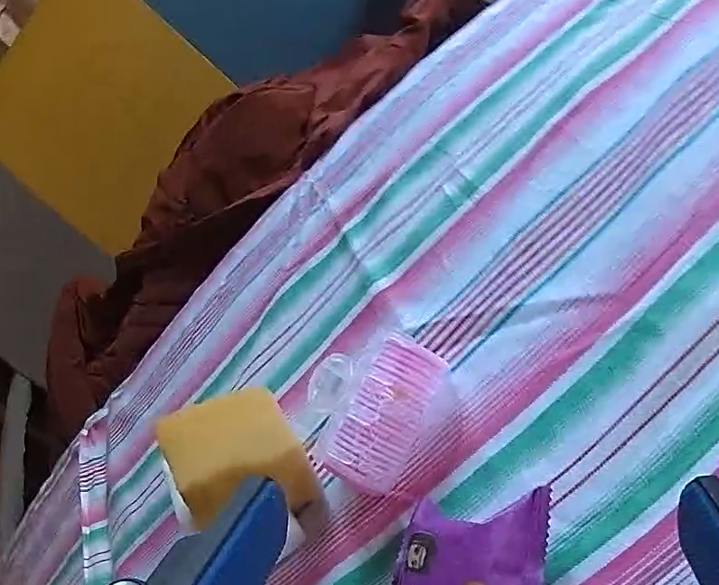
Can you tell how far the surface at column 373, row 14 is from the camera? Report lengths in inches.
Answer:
Approximately 32.7 inches.
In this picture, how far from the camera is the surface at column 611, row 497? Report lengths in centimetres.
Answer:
Approximately 16.5 centimetres.
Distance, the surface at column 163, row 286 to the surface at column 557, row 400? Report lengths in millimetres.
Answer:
Approximately 454 millimetres.
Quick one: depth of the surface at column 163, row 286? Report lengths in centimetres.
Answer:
Approximately 55.3 centimetres.
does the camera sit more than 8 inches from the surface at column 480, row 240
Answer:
Yes.
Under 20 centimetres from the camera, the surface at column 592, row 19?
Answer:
No.
